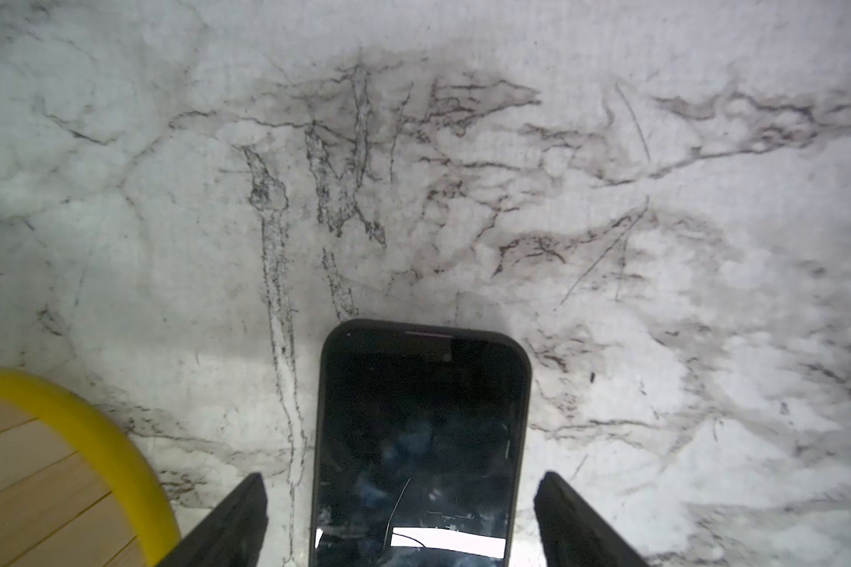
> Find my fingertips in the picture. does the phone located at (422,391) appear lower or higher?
Higher.
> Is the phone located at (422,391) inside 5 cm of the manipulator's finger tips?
Yes.
